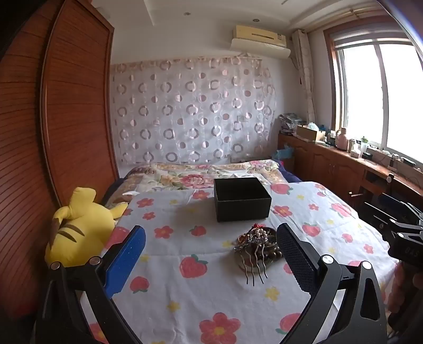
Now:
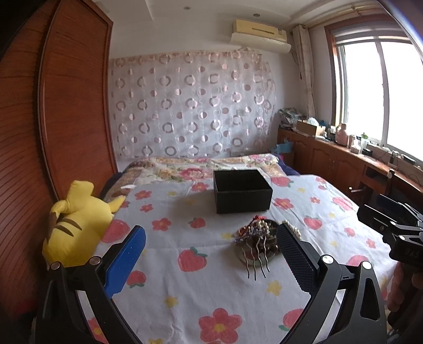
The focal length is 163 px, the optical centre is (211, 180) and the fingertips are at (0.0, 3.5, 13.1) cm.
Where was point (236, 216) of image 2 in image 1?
[235, 224]
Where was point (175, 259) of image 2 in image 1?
[177, 266]
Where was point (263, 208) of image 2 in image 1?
[262, 216]
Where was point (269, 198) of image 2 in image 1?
[268, 206]
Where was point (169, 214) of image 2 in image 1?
[171, 222]
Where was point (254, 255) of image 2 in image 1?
[252, 262]
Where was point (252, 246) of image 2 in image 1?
[251, 254]
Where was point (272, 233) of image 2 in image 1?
[270, 240]
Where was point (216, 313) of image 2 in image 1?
[216, 317]
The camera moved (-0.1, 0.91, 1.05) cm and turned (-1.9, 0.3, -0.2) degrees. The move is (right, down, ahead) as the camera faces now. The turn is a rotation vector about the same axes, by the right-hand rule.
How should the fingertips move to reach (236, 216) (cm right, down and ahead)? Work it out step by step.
In image 1: (235, 224)
Lens distortion: small
Corrected for the turn = (235, 224) rotated by (1.9, -0.3, 0.2) degrees = (234, 218)
Parallax in x = 234 − 236 = -2 px, too small to triangulate
Depth ≈ 35.5 cm
Right of the camera ≈ 5.6 cm
Down from the camera ≈ 8.2 cm
Offset = (right, down, depth) − fingertips = (5.6, 8.2, 35.5) − (0.0, 3.5, 13.1) = (5.6, 4.7, 22.4) cm
Between the fingers? no
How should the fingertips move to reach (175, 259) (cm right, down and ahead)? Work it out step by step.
In image 1: (177, 266)
Lens distortion: too large to triangulate
Depth ≈ 24.8 cm
Right of the camera ≈ -6.0 cm
Down from the camera ≈ 13.4 cm
Offset = (right, down, depth) − fingertips = (-6.0, 13.4, 24.8) − (0.0, 3.5, 13.1) = (-6.0, 9.9, 11.7) cm
Between the fingers? no
